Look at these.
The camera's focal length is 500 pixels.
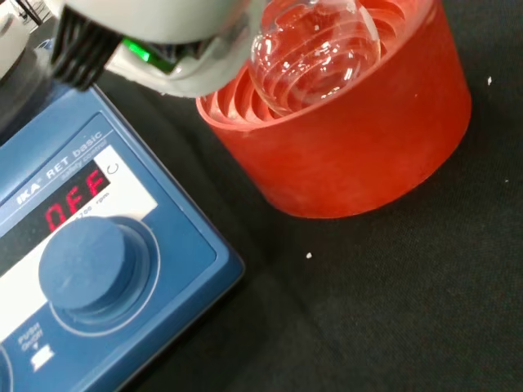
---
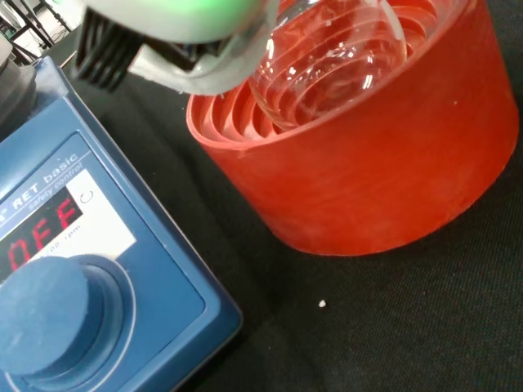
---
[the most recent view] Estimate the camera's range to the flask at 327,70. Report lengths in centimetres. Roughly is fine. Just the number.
15
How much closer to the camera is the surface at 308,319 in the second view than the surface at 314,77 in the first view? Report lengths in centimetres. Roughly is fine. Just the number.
4
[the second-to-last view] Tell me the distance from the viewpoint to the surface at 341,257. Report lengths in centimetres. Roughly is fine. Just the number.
17
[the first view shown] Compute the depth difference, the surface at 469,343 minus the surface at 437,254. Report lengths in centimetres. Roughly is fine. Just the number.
-2
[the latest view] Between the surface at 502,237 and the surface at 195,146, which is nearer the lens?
surface at 502,237
